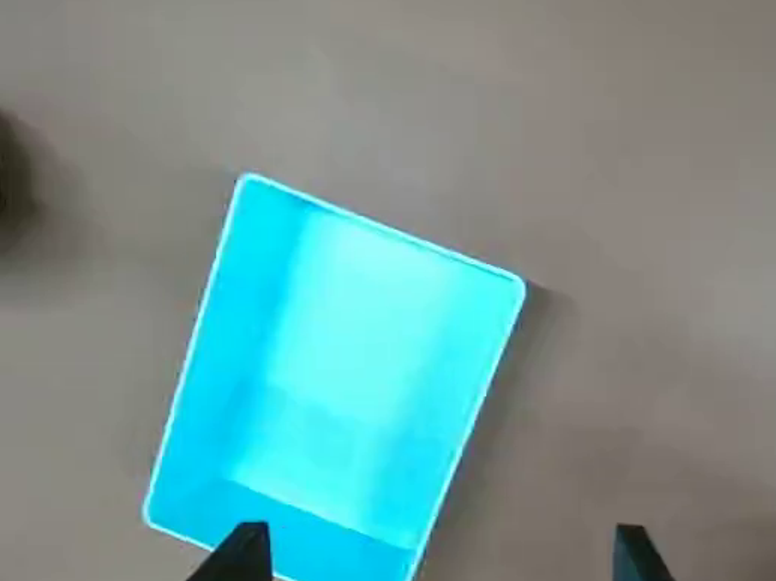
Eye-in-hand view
How far is the blue tray at <348, 340> from the end effector fingertips?
=> 0.431 m.
